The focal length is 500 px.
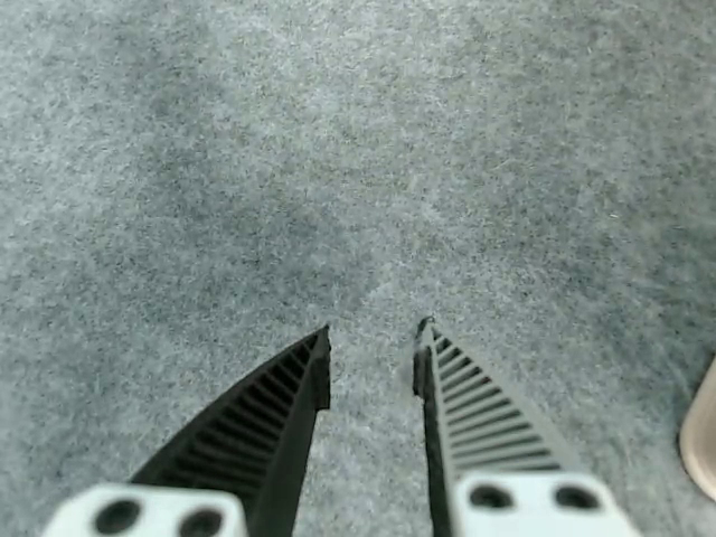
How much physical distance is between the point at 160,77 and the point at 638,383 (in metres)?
0.21

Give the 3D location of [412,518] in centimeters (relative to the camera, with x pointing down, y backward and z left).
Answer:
(8.0, -16.2, -1.8)

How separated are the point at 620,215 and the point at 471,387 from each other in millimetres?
116

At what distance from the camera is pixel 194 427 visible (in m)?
0.09

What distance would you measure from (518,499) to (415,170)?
0.445ft

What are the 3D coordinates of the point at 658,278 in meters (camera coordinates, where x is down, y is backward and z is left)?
(0.003, -0.177, -0.105)

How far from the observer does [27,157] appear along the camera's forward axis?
7.76 inches

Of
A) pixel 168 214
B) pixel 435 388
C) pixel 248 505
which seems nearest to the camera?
pixel 248 505

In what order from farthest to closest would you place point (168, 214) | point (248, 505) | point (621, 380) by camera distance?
point (168, 214), point (621, 380), point (248, 505)

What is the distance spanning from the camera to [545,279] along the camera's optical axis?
17.9 cm

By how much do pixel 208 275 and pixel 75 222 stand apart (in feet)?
0.18

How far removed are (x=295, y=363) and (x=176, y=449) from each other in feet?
0.12

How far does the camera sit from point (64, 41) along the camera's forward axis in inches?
8.22

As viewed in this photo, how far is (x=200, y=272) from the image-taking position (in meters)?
0.18

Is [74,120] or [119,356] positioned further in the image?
[74,120]

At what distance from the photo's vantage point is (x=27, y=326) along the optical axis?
182mm

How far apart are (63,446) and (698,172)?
24.5 cm

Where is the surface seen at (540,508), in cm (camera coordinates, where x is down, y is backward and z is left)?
(3.4, -7.3, -2.6)

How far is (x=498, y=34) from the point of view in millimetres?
202

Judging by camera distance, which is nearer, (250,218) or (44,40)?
(250,218)

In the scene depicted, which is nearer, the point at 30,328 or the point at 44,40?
the point at 30,328

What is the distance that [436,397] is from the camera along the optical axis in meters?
0.10

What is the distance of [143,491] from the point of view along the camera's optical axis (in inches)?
3.00
